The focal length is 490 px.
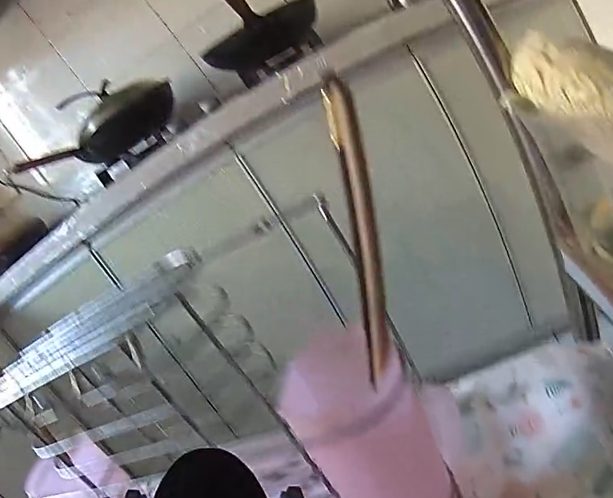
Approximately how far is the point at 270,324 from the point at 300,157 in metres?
0.376

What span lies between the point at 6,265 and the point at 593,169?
1.396m

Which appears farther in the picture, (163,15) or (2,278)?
(163,15)

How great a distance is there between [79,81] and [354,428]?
1561 millimetres

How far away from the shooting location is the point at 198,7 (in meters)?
1.344

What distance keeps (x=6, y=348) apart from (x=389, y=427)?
3.979ft

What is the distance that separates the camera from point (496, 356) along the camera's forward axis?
3.578ft

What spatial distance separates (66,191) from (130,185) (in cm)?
75.1

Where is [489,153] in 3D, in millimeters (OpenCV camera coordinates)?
(361, -204, 922)

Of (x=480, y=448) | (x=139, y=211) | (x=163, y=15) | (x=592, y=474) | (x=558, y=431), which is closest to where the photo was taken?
(x=592, y=474)

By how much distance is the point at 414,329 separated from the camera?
107.3cm

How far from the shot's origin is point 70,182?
155.1 centimetres

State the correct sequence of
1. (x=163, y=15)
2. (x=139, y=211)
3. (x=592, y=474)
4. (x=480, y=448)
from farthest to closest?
(x=163, y=15), (x=139, y=211), (x=480, y=448), (x=592, y=474)

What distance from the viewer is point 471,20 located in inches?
16.80

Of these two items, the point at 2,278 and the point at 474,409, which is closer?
the point at 474,409

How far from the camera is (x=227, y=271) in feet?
3.408

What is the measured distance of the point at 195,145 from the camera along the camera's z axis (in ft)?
3.074

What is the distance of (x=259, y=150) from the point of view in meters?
0.950

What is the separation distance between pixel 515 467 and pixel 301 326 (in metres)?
0.799

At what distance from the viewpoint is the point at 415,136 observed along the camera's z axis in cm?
92.2

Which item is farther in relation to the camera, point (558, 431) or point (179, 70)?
point (179, 70)

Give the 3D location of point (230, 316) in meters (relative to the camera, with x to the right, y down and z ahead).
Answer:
(-0.168, 0.149, 1.073)

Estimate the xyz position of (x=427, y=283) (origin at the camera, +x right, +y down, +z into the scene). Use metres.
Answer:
(0.258, 0.064, 1.031)
